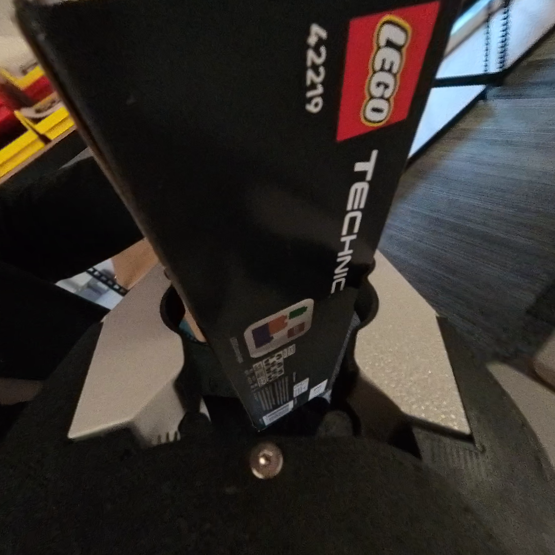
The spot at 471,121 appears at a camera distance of 1.82 metres.
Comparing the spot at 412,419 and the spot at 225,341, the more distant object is the spot at 225,341.
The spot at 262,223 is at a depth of 0.07 metres.
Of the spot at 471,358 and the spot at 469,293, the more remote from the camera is the spot at 469,293.
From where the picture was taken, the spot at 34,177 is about 0.85 metres away.
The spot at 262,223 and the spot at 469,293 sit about 1.39 metres from each other.
